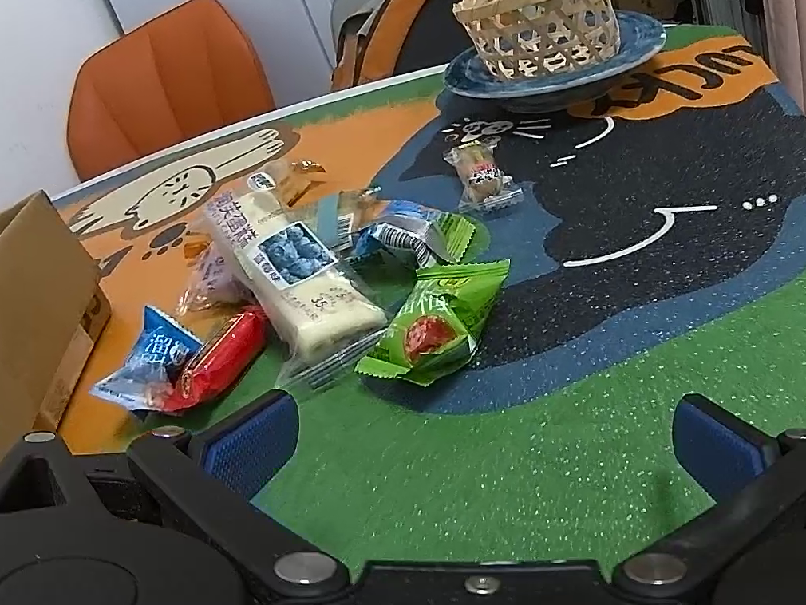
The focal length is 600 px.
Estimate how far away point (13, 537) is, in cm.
4.8
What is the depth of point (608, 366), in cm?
20.9
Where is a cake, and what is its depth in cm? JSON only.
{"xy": [298, 270], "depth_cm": 25.7}
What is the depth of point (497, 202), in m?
0.307
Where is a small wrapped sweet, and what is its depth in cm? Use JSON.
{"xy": [481, 179], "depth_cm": 30.8}
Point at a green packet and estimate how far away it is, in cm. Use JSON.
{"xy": [437, 326], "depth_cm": 22.0}
